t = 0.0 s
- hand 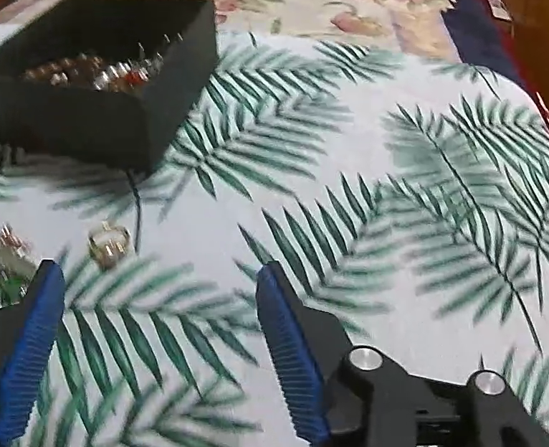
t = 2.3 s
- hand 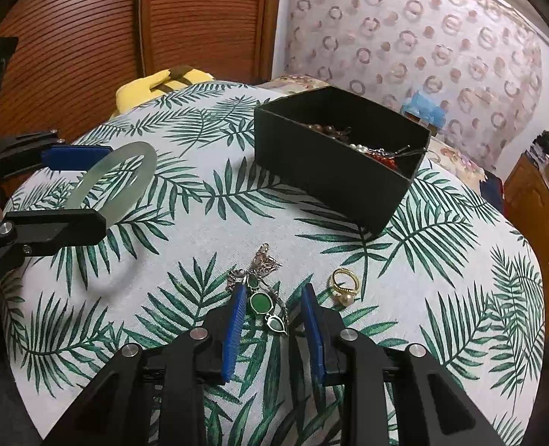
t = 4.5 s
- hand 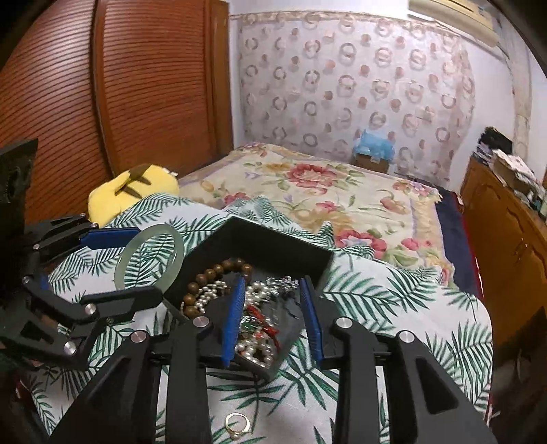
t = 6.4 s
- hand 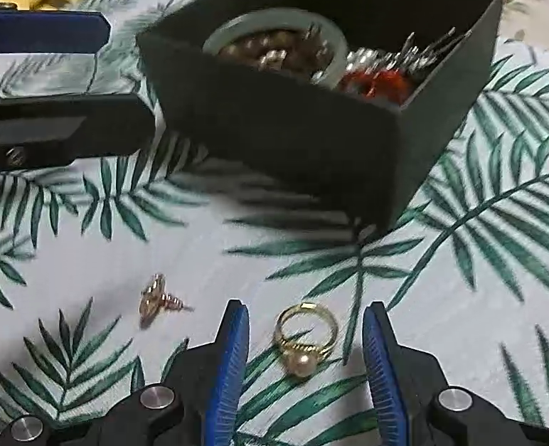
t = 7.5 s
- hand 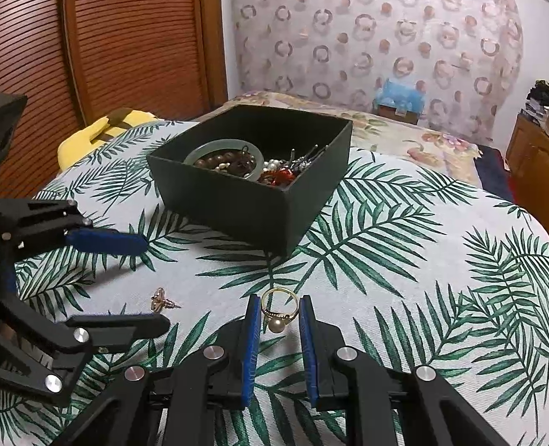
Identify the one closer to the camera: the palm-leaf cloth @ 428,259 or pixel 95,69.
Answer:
The nearer one is the palm-leaf cloth @ 428,259.
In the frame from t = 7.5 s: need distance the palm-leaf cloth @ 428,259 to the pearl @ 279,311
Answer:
Straight line: 4.5 inches.
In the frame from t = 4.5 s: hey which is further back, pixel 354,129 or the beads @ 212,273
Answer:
My answer is pixel 354,129.
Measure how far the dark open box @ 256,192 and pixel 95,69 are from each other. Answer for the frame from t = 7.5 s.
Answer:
Straight line: 38.9 inches.
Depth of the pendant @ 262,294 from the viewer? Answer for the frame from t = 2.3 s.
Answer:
About 5.0 inches.
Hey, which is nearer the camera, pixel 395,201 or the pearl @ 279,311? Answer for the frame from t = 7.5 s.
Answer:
The pearl @ 279,311 is in front.
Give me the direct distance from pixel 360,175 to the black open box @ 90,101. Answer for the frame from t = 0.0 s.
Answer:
approx 6.0 inches
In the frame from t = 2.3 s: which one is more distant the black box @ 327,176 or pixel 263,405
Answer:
The black box @ 327,176 lies farther out.
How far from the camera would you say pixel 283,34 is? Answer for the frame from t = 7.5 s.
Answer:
It's roughly 66.4 inches from the lens.
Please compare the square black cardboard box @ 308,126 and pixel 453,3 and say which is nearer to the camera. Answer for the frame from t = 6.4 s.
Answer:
The square black cardboard box @ 308,126 is closest.
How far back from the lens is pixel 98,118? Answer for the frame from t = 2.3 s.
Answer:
24.3 inches from the camera.
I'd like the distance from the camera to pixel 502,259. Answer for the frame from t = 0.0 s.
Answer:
Roughly 8.4 inches from the viewpoint.
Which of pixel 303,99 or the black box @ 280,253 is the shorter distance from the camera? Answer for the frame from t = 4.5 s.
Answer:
The nearer one is the black box @ 280,253.
